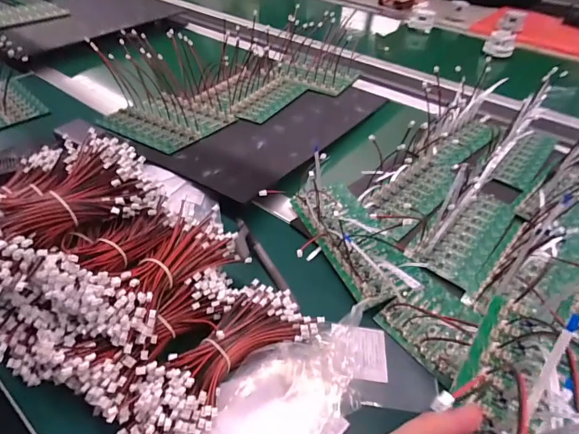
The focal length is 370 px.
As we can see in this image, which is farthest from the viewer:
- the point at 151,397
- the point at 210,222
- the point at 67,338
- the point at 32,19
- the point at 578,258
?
the point at 32,19

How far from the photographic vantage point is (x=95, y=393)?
0.29m

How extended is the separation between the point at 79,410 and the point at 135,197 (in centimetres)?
20.2

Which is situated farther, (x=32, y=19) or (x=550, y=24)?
(x=550, y=24)

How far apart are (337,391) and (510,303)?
161mm

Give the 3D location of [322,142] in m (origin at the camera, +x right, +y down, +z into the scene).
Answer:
(0.055, -0.126, 0.625)

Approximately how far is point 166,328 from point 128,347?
4.3 cm

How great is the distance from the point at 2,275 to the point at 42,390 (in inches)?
5.06

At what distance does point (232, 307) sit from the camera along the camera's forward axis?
0.36 metres

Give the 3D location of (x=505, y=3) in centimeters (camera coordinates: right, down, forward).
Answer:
(78.4, -77.7, 138.3)

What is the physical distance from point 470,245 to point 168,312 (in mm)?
377

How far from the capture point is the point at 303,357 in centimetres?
34.4

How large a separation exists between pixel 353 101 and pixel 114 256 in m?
0.58

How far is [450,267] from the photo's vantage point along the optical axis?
450mm

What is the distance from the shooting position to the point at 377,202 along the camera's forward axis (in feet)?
1.72

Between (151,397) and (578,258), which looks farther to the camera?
(578,258)

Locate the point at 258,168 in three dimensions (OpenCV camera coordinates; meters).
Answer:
(-0.047, -0.072, 0.541)

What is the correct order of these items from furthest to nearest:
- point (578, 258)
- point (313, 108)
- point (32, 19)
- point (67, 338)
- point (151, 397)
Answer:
1. point (32, 19)
2. point (313, 108)
3. point (578, 258)
4. point (67, 338)
5. point (151, 397)

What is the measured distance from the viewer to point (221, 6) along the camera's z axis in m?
2.09

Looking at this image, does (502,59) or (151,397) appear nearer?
(151,397)

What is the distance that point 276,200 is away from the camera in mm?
513

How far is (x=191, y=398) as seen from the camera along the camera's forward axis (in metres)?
0.28

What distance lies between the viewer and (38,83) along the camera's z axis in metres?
0.78
